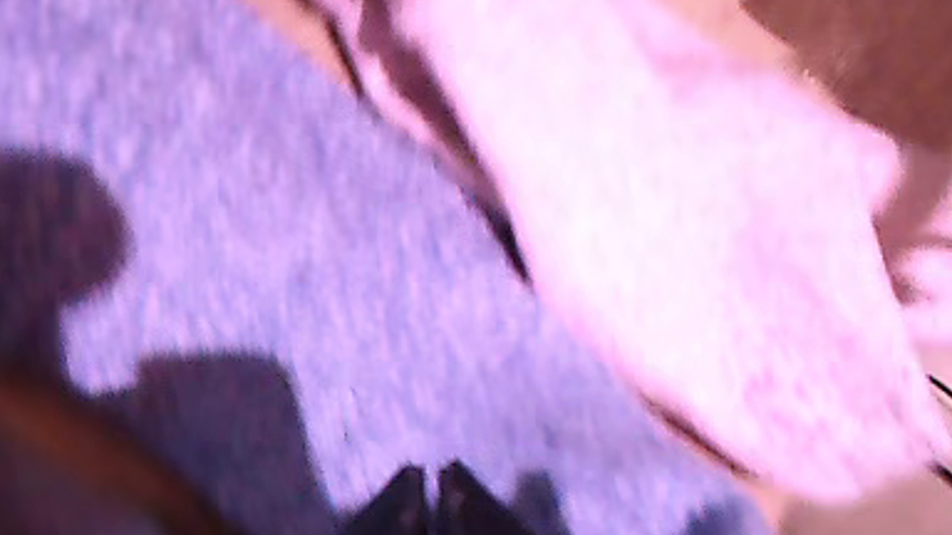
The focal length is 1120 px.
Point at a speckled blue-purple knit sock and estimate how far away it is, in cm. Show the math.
Location: (231, 256)
Opposite edges: (196, 482), (416, 152)
Size in the image = √((416 - 196)² + (482 - 152)²) = 397 px
True size ≈ 9.3 cm
Depth = focal length × true size / size in the image = 1120 × 9.3 / 397 = 26.2 cm
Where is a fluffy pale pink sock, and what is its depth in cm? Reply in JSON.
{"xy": [687, 199], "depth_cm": 26.6}
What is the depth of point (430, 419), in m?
0.239
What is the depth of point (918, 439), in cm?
26.9
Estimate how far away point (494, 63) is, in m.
0.251
